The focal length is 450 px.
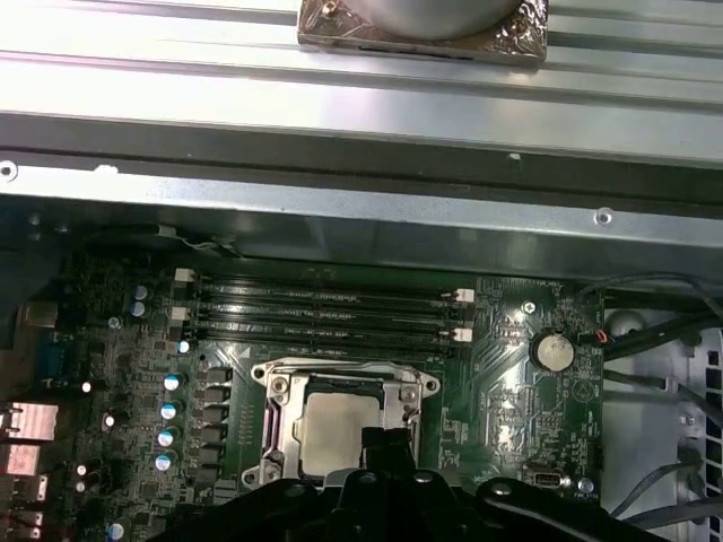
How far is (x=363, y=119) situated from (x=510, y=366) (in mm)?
175

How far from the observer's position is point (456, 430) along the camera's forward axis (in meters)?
0.24

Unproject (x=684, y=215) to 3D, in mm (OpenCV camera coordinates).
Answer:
(76, -14, 104)

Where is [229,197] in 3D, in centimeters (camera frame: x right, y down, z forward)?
(-2.9, -1.8, 10.2)

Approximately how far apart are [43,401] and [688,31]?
442 millimetres

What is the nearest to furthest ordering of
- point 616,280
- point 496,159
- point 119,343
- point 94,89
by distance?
point 496,159 < point 616,280 < point 119,343 < point 94,89

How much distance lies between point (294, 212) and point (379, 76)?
22.0cm

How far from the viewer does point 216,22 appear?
11.39 inches

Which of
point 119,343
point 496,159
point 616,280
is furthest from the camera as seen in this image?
point 119,343

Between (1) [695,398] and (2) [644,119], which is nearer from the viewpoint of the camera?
(1) [695,398]

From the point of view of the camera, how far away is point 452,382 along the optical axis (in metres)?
0.24

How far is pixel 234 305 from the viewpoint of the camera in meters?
0.25

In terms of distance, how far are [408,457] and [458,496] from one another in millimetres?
25

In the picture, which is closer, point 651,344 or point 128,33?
point 651,344

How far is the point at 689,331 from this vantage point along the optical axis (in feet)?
0.84

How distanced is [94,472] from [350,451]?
0.14 meters

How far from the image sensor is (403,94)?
0.29 meters

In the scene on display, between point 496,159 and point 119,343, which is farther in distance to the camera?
point 119,343

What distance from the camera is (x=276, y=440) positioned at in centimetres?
23.6

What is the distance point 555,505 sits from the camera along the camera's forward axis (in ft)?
0.33

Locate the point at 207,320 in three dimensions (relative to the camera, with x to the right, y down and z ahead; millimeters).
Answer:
(-82, 24, 244)

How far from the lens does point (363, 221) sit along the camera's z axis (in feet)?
0.34

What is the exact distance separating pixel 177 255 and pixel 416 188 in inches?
7.14
